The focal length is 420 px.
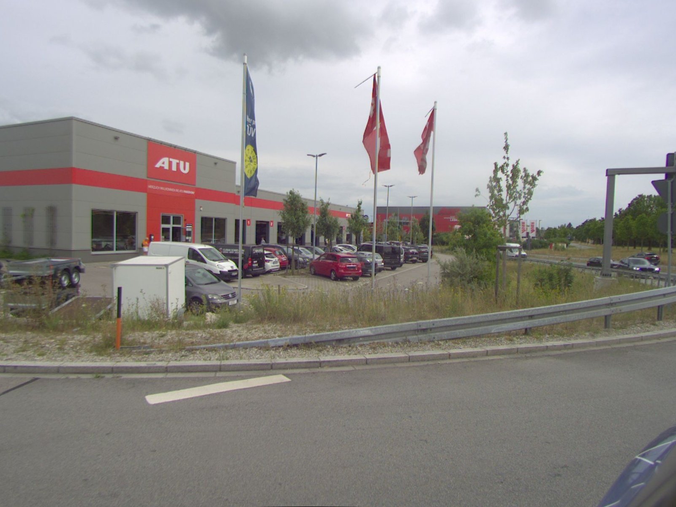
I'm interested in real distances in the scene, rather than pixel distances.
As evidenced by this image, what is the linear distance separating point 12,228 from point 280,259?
18967mm

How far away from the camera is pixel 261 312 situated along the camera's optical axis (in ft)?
28.2

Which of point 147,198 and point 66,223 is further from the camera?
point 147,198

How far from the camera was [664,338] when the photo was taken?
7.21 m

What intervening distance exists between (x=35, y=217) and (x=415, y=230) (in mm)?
47668

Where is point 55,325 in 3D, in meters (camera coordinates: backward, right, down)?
(-7.08, -4.96, 1.23)

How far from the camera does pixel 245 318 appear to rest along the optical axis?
10400 millimetres

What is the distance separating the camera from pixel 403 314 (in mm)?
8517

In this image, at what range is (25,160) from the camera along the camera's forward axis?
27153mm

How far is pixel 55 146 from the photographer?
2595 centimetres

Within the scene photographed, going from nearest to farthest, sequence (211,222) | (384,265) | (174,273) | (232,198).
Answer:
(174,273), (384,265), (211,222), (232,198)

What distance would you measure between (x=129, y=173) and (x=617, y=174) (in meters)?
32.8

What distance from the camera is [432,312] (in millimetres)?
9449

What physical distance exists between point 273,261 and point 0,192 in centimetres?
2066

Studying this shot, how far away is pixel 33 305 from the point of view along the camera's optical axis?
25.3ft

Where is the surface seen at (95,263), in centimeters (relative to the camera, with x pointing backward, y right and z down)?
(-2645, -1581, 64)

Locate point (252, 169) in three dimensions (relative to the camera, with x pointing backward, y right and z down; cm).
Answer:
(-1363, -280, -266)

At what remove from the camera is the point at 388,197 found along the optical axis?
47.1 metres

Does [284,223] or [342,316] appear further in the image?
[284,223]

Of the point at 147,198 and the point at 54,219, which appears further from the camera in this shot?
the point at 147,198

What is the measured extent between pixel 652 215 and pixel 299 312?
94.6 metres

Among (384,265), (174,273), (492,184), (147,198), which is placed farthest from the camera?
(384,265)

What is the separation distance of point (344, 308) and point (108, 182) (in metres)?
25.0
